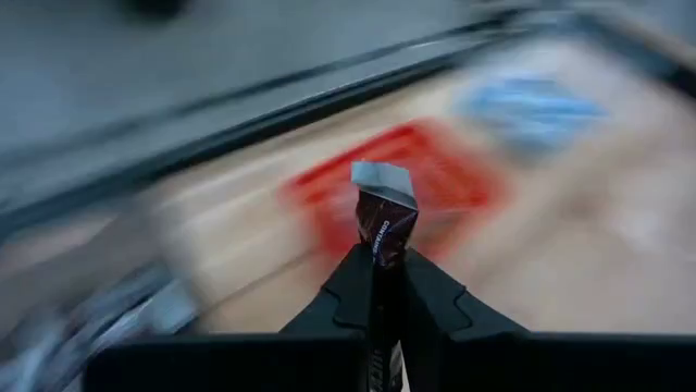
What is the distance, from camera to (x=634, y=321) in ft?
0.974

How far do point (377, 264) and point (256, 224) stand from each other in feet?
0.796

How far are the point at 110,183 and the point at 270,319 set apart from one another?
0.654 feet

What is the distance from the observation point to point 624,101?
0.488 m

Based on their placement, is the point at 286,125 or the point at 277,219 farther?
the point at 286,125

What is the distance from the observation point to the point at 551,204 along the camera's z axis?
36.5cm

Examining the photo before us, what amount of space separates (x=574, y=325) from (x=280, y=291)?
24.4 cm

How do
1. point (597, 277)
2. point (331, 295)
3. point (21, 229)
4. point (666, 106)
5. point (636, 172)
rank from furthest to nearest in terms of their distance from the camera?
point (666, 106) > point (636, 172) > point (597, 277) > point (21, 229) > point (331, 295)

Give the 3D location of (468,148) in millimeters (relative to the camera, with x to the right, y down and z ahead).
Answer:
(133, -57, 399)

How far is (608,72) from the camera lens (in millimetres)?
530

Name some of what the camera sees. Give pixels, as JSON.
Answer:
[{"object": "dark brown mini bar", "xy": [383, 219]}]

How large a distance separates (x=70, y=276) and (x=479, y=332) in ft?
0.990

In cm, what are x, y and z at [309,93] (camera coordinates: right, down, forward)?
(-4.8, -12.1, 40.4)

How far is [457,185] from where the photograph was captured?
31.5 cm

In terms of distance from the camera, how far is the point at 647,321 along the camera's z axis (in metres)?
0.299

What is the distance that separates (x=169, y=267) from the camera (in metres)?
0.275

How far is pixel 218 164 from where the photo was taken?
0.347 m
